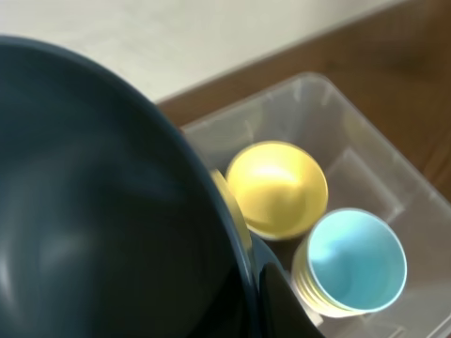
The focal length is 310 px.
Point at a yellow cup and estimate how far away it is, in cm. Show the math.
Pixel: (275, 176)
Opposite edges: (257, 143), (302, 233)
Size in pixels = √((302 - 257)² + (233 - 143)²) = 101 px
Real size ≈ 11.7 cm
Depth = focal length · real size / size in pixels = 310 · 11.7 / 101 = 35.9 cm
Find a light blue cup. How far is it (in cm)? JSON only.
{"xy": [356, 257], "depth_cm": 28.9}
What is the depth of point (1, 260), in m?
0.152
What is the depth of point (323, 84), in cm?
34.8
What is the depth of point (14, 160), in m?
0.150
